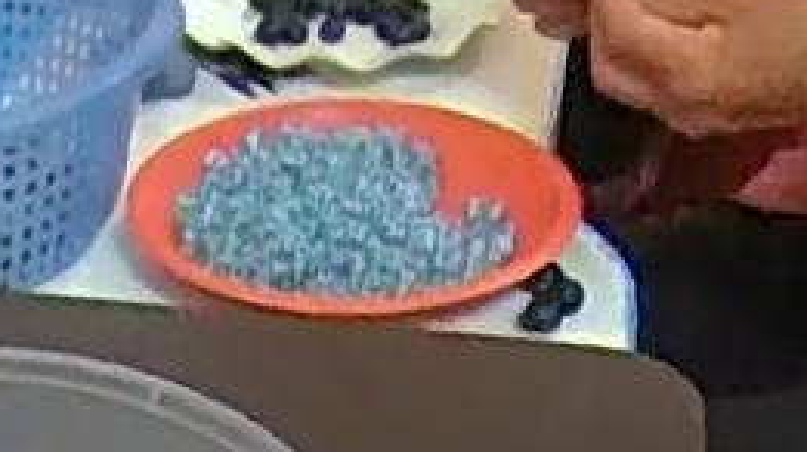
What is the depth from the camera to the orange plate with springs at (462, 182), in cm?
77.9
